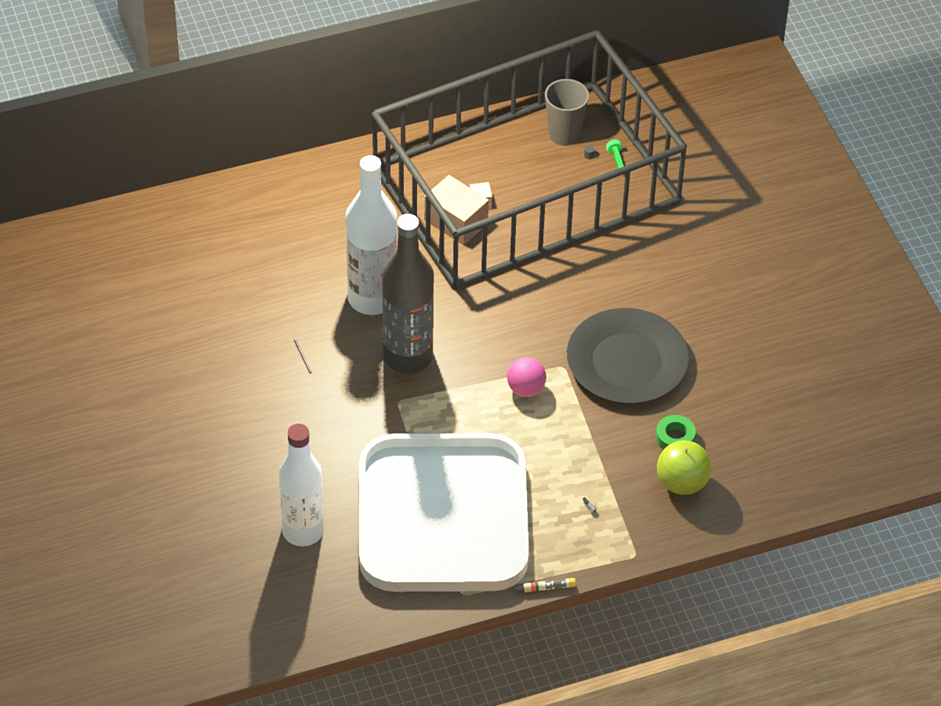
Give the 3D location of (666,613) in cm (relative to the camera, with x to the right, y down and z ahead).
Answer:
(33.5, 44.4, 504.8)

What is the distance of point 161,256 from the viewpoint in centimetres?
460.0

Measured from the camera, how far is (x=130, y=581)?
421.4cm

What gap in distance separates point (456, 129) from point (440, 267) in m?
0.282

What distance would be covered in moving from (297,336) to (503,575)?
53.8 cm

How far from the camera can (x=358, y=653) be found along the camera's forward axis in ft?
13.595

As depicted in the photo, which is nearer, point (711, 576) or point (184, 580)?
point (184, 580)

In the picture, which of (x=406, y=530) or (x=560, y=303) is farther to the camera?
(x=560, y=303)

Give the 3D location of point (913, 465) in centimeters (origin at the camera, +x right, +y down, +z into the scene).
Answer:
(65.4, 16.6, 436.7)

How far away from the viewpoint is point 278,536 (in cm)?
426.8

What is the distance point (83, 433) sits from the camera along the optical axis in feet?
14.368

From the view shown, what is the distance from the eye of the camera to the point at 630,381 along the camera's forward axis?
175.30 inches

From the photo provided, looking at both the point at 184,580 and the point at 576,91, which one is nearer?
the point at 184,580

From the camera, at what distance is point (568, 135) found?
4.738 meters

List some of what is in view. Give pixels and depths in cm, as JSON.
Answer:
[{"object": "plate", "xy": [627, 354], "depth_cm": 448.5}, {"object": "bottle", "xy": [368, 239], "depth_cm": 439.6}]

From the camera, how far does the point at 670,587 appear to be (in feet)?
16.670

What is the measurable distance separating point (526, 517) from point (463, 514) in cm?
9.6

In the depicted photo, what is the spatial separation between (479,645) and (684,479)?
84.2cm
